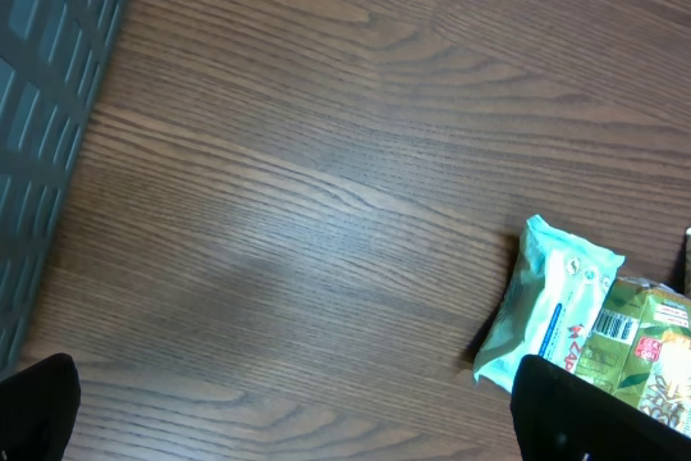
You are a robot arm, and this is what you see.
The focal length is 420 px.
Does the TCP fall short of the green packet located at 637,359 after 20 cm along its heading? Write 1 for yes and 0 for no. 0
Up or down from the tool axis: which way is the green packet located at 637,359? down
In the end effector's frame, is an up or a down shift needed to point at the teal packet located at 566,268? down
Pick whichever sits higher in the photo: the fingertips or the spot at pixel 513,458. the fingertips
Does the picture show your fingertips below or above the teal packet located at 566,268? below
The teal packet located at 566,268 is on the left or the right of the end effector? right
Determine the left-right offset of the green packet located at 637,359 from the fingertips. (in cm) right: 24.8 cm
